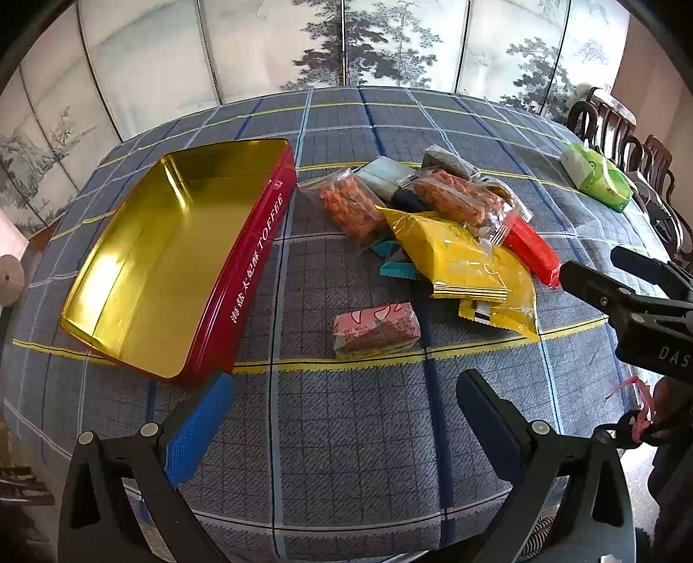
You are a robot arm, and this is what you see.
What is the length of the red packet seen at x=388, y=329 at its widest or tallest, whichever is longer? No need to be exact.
Roughly 49mm
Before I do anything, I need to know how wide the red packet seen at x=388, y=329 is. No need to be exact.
Roughly 27mm
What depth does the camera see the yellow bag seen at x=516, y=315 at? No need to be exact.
Roughly 164mm
